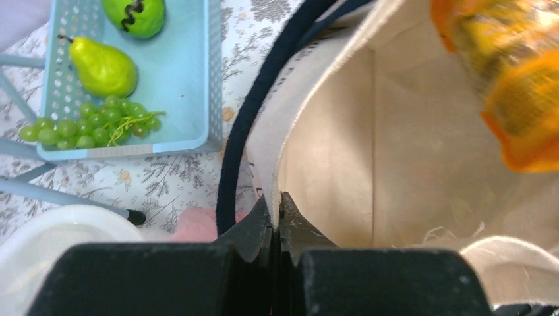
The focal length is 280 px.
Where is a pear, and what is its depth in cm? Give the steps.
Pixel: (105, 67)
Edge pixels: (87, 91), (103, 44)
Size in pixels = √((103 − 87)² + (91 − 44)²) = 50 px
Physical size ≈ 6.6 cm
Distance from the camera = focal length × physical size / size in pixels = 280 × 6.6 / 50 = 37.0 cm
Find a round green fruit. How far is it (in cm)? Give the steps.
Pixel: (136, 16)
Edge pixels: (109, 19), (164, 19)
Size in pixels = 164 − 109 = 55 px
Physical size ≈ 7.1 cm
Distance from the camera = focal length × physical size / size in pixels = 280 × 7.1 / 55 = 36.1 cm
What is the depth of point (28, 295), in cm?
29.8
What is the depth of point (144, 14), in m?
0.376
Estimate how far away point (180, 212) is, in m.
0.380
